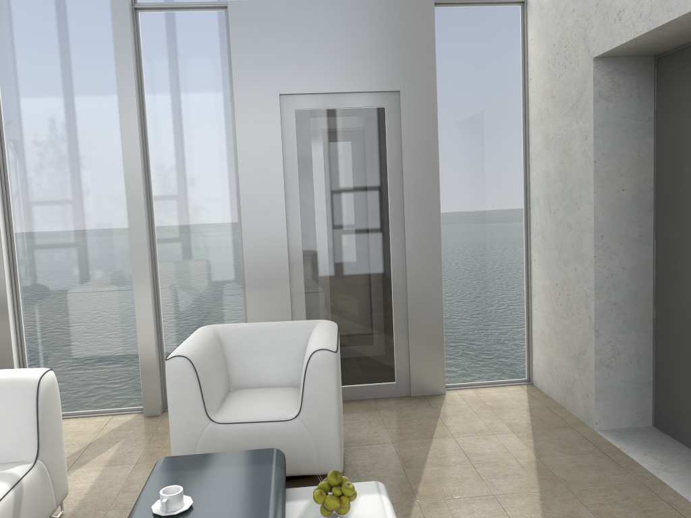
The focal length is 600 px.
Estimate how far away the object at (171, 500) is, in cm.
199.6
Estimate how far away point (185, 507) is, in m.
1.997
